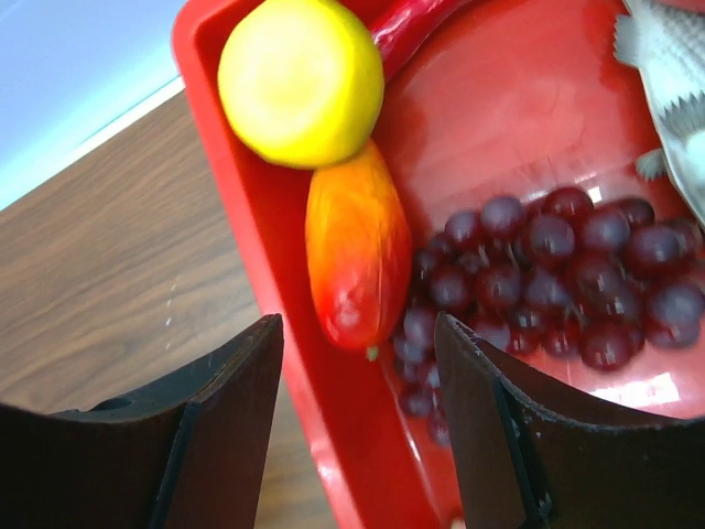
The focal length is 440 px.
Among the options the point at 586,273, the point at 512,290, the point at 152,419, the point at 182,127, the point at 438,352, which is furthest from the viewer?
the point at 182,127

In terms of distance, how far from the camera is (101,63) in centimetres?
28.1

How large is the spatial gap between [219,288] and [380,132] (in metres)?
0.151

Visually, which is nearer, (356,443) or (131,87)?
(356,443)

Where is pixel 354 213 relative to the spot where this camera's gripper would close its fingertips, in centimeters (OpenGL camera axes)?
(-0.2, 4.5, -5.1)

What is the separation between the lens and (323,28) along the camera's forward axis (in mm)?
170

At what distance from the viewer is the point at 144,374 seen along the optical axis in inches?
12.91

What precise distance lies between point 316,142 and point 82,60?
0.195 m

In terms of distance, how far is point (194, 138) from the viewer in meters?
0.297

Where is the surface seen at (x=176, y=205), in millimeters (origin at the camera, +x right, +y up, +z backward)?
(-131, 47, -306)

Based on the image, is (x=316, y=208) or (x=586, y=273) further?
(x=316, y=208)

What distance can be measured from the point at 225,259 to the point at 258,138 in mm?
124

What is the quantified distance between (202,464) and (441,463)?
21.3 cm

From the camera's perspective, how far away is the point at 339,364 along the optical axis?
222 millimetres

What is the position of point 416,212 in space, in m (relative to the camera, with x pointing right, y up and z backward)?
(0.032, 0.034, -0.252)

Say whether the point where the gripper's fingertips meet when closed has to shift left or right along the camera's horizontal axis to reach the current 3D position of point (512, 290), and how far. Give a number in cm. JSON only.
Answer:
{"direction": "right", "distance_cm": 6.7}

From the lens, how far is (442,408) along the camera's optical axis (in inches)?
9.20

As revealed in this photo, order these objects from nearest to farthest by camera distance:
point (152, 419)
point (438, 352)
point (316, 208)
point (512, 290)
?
point (152, 419) < point (438, 352) < point (512, 290) < point (316, 208)

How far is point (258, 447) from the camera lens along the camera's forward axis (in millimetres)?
114

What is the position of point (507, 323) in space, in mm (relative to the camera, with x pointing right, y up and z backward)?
(65, -23, -193)

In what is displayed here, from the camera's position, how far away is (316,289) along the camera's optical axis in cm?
20.3

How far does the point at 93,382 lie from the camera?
0.345 m

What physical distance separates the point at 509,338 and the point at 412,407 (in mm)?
75

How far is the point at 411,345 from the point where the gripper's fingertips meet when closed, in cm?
6.8

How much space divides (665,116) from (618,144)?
1.27 inches

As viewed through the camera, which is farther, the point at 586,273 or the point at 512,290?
the point at 512,290

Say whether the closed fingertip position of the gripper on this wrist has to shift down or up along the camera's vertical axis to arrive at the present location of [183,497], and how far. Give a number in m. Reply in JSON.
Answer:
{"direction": "down", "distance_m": 0.018}
